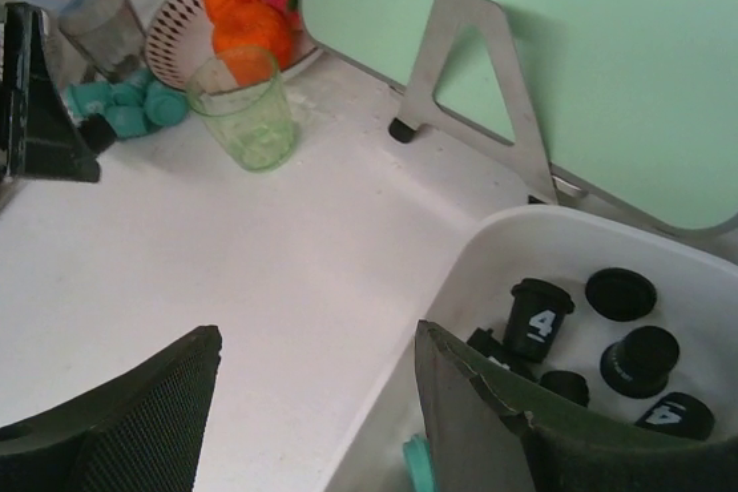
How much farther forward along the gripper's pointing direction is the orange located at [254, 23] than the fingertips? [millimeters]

369

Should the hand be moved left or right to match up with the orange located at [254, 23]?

left

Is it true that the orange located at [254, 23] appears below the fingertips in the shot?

no

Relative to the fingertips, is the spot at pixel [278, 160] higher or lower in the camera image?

higher

